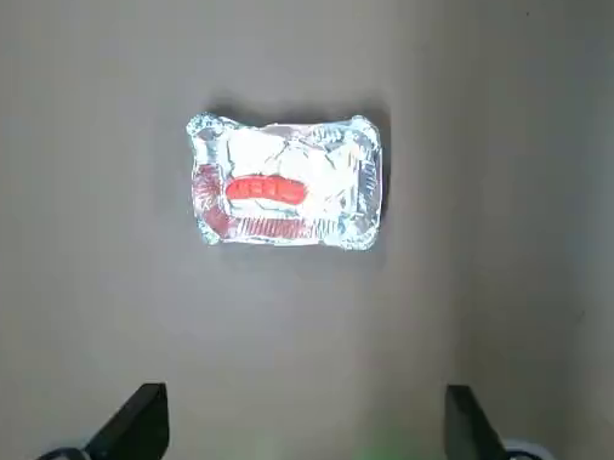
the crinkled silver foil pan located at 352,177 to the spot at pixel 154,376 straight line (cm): 41
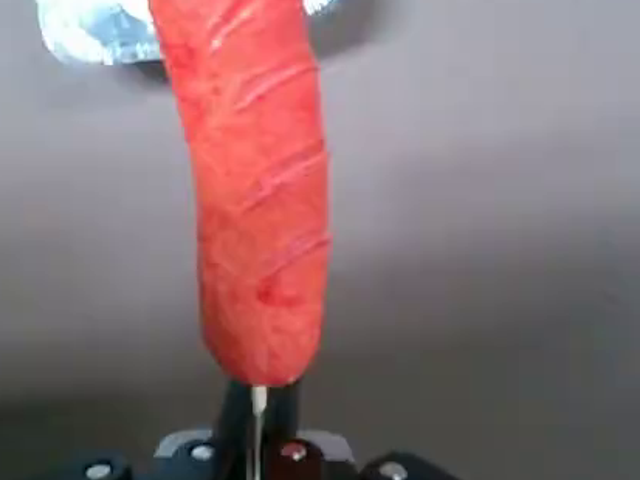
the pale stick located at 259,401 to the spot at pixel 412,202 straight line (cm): 22
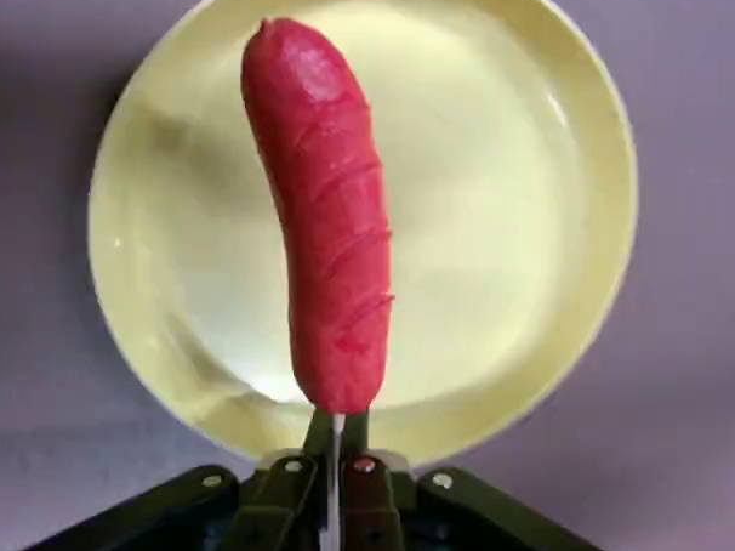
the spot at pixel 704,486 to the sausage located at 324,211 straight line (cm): 32
